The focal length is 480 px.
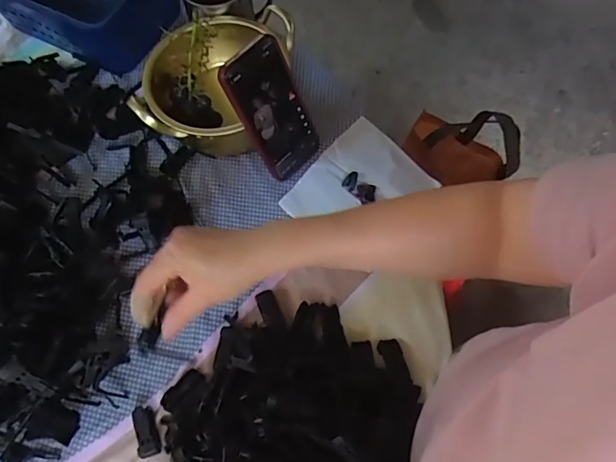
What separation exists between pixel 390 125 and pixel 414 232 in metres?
1.380

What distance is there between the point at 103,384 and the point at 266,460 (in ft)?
0.680

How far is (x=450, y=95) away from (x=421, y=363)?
1349 mm

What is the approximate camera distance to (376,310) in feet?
1.670

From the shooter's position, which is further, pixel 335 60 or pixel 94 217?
pixel 335 60

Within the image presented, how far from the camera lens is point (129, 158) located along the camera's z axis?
0.603m

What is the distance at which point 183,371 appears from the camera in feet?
1.676

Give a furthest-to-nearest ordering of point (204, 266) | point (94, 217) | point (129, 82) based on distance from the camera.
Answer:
point (129, 82) → point (94, 217) → point (204, 266)

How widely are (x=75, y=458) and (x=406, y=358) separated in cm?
35.0

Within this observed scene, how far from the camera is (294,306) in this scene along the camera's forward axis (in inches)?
20.87

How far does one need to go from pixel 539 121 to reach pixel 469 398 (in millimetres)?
1492

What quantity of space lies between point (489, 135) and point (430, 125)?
0.130 meters

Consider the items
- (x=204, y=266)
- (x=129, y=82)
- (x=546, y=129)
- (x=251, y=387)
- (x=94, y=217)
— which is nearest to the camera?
(x=204, y=266)

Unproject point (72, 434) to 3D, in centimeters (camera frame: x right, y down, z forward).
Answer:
(-22.7, 19.6, 45.9)

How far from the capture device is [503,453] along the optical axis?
0.811 feet

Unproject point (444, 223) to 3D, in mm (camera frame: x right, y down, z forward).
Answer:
(105, -6, 367)

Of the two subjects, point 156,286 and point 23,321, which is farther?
point 23,321

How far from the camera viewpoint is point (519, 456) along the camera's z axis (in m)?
0.230

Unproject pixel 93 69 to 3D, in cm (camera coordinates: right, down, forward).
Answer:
(-30.5, -23.0, 67.8)

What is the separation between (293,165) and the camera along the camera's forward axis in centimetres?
58.9

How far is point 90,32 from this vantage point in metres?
0.594

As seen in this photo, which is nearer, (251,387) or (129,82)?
(251,387)

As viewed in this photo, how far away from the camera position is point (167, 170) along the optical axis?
59.7cm
